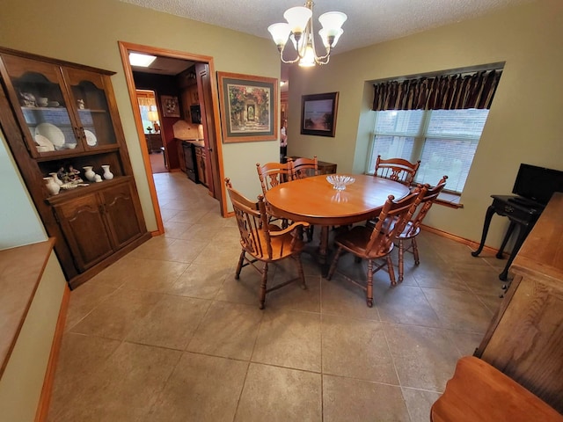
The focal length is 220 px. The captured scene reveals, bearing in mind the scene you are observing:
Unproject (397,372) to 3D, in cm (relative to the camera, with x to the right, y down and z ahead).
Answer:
(68, 95, 129)

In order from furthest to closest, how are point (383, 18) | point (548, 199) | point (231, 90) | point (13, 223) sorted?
point (231, 90) → point (383, 18) → point (548, 199) → point (13, 223)

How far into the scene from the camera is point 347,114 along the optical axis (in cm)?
352

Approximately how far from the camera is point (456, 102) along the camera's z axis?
253cm

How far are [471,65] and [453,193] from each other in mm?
1456

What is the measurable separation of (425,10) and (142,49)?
2.82m

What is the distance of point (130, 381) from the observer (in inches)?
48.7

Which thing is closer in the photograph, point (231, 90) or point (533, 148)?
point (533, 148)

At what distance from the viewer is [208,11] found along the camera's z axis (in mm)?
2248

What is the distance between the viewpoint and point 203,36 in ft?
8.32

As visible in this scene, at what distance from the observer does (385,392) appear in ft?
3.92

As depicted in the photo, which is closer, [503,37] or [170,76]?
[503,37]

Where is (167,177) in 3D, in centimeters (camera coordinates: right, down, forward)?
(-292, -87, 564)

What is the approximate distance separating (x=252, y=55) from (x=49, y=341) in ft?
11.2

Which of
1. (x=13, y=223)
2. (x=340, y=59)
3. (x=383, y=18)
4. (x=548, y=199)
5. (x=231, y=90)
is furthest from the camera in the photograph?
(x=340, y=59)

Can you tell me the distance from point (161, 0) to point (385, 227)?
295 cm

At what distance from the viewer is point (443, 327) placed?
5.14 feet

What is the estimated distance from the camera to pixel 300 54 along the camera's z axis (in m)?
1.77

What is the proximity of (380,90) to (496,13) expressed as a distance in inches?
50.1

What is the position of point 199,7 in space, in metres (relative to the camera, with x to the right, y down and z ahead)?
(-0.81, -1.99, 2.16)

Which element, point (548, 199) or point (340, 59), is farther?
point (340, 59)

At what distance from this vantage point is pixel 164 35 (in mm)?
2328

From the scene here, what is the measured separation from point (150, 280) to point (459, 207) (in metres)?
3.47
